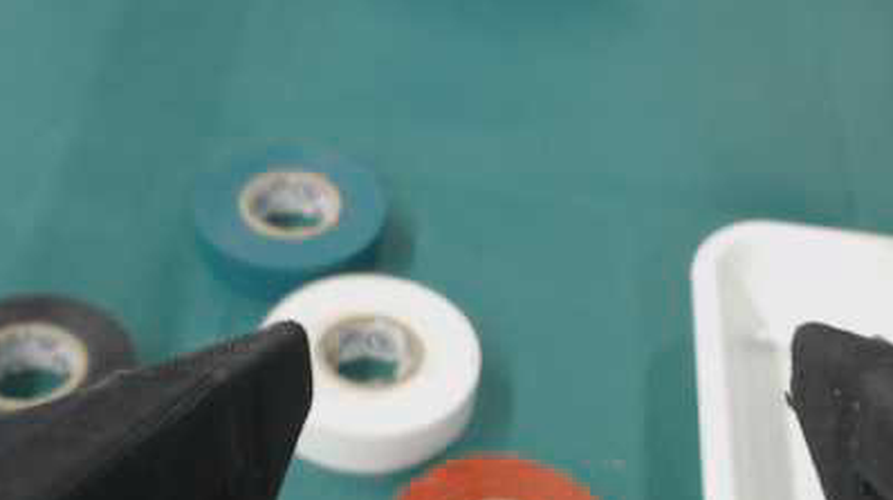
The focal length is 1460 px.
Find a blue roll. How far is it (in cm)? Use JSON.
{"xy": [288, 214], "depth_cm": 54.0}
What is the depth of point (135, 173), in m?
0.552
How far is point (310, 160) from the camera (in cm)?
55.0
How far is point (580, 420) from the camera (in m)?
0.495
